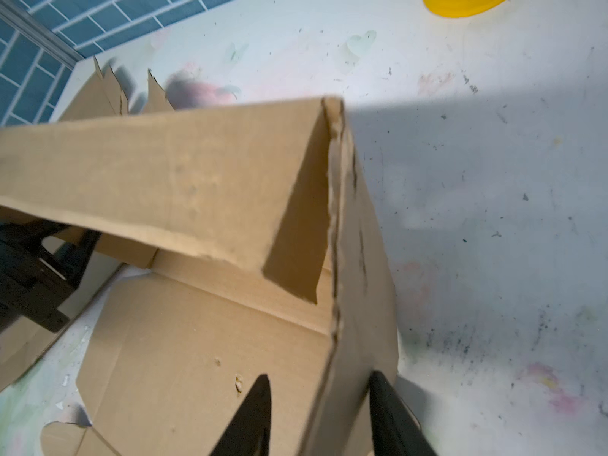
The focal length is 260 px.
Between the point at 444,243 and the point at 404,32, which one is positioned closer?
the point at 444,243

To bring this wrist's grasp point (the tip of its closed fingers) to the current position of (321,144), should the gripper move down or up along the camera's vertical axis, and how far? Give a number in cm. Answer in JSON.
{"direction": "up", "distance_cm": 7.5}

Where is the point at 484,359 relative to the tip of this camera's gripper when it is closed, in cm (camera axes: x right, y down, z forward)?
(11.4, 2.6, 6.7)

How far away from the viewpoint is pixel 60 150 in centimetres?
12.2

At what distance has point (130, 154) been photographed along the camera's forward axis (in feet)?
0.312

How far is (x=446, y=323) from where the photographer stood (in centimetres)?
17.4

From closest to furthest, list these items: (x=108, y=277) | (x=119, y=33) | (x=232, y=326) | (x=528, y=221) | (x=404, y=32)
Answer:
(x=528, y=221) < (x=232, y=326) < (x=404, y=32) < (x=108, y=277) < (x=119, y=33)

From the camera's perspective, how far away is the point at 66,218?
0.315ft

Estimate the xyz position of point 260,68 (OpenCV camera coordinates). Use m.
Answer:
(-0.057, -0.199, 0.356)

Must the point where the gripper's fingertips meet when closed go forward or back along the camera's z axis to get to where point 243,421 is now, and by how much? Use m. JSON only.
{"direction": "back", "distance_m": 0.022}

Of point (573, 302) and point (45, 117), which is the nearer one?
point (573, 302)

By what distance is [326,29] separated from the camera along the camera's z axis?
326 mm

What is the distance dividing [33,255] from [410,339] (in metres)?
0.288

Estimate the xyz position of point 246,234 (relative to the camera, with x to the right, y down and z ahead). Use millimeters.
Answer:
(-13, 2, 61)

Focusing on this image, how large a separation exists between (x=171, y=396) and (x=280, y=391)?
4.75 inches

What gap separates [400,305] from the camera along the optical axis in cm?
19.0

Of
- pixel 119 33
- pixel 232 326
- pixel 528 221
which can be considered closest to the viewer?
pixel 528 221

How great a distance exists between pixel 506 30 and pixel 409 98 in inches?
3.72

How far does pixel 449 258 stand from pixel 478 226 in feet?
0.101

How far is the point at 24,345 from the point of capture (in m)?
0.377

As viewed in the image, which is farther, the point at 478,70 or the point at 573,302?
the point at 478,70

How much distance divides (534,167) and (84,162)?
0.268m

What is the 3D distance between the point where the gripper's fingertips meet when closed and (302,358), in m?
0.125

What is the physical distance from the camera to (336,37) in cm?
31.4

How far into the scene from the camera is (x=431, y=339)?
6.88 inches

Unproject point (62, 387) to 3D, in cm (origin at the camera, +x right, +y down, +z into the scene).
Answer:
(-29.4, 18.2, 32.1)

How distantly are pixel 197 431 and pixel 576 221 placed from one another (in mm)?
332
